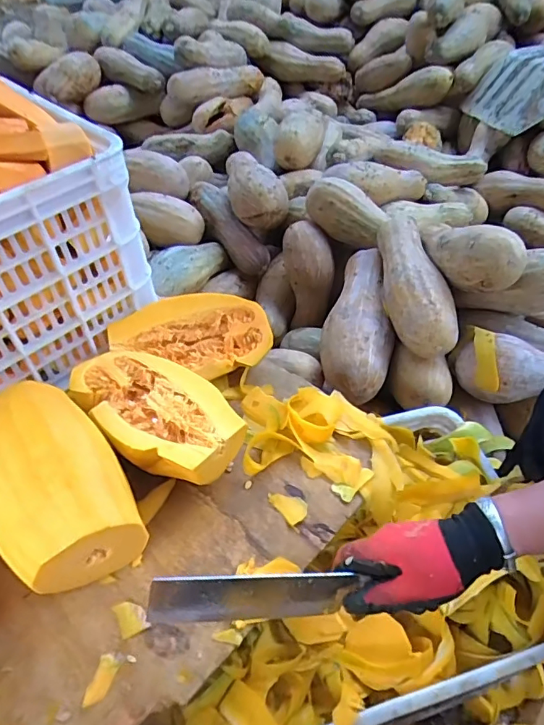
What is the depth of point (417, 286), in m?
0.91
